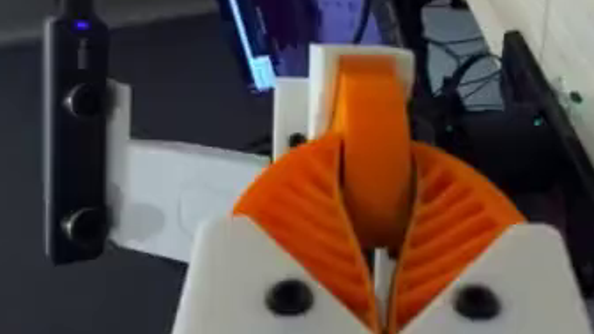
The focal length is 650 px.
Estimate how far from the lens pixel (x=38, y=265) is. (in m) 2.35
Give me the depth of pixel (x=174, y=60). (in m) 3.07
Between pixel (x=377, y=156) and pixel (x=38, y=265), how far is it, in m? 2.38
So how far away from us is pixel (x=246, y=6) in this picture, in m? 2.14
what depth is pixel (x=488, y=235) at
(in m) 0.16
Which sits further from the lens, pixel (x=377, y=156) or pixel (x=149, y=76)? pixel (x=149, y=76)
